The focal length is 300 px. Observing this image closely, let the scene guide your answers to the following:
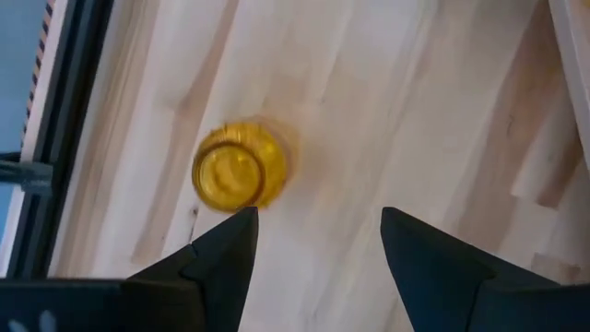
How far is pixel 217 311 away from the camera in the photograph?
65mm

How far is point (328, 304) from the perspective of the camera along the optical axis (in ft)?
0.889

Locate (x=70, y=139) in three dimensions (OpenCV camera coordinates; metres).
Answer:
(-0.190, -0.024, 0.248)

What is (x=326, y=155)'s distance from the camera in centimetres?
25.2

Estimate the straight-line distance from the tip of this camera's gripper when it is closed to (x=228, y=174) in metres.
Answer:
0.060

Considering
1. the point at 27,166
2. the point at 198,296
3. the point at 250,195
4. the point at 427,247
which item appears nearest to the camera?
the point at 198,296

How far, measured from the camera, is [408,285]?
0.284ft

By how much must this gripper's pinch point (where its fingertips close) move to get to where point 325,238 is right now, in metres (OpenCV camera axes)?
(0.015, 0.042, 0.153)

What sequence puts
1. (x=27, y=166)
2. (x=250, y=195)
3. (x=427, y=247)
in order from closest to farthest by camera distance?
(x=427, y=247) → (x=250, y=195) → (x=27, y=166)

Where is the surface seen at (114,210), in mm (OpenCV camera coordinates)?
(-161, 37, 261)

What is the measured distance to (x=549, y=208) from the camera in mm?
255

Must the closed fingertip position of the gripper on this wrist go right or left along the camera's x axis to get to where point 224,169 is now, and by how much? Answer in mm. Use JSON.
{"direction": "left", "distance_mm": 46}

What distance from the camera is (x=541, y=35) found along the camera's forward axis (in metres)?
0.236

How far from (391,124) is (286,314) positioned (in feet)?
0.637

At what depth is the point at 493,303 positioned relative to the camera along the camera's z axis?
0.181 feet

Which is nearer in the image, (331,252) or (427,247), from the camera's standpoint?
(427,247)

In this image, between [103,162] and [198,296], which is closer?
[198,296]

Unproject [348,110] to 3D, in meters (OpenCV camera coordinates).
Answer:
(0.042, -0.048, 0.247)

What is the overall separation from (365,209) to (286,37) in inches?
6.21

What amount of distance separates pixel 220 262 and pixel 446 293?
0.172ft

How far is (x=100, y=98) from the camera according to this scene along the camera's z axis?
248 mm

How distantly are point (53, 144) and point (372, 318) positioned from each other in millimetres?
313

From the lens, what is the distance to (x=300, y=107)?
0.811 feet

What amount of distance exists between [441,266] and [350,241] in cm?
19.7

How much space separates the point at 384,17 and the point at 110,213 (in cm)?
28.6

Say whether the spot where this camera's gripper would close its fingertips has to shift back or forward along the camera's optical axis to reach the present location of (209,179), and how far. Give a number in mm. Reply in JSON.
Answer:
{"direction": "forward", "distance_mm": 37}

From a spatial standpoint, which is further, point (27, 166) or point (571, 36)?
point (27, 166)
